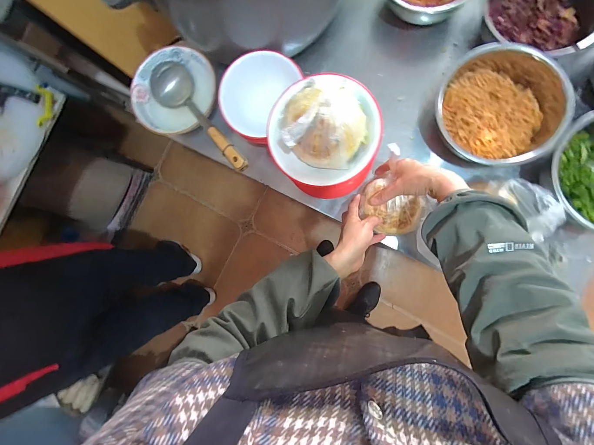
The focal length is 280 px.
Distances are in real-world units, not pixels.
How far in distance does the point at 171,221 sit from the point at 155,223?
9.8 centimetres

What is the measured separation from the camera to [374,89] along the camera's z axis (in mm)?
612

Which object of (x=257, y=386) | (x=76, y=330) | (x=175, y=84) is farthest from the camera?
(x=76, y=330)

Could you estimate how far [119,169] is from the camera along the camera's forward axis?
1454mm

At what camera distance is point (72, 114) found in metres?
1.40

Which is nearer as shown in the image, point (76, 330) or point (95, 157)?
point (76, 330)

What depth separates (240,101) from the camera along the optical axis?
0.53 m

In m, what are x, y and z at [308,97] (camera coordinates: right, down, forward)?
(0.016, -0.166, 0.374)

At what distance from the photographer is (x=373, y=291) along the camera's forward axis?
1.34 meters

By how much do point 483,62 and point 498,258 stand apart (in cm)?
45.2

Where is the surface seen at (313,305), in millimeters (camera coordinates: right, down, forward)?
(23, 117, 395)

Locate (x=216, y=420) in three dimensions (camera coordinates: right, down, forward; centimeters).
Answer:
(-5.5, 13.5, 19.1)

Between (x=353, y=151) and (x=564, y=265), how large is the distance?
46.3cm

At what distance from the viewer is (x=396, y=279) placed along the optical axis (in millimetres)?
1328

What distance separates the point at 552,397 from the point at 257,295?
310 millimetres

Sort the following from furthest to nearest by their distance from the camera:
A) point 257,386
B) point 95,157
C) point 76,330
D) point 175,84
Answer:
point 95,157
point 76,330
point 175,84
point 257,386

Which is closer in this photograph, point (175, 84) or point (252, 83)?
point (252, 83)

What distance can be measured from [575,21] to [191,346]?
0.84m

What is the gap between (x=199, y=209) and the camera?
1.48 m

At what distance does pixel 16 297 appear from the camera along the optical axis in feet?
1.90

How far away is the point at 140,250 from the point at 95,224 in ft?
1.19

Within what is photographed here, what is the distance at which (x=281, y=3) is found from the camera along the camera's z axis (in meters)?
0.49

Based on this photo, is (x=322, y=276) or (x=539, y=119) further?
(x=539, y=119)
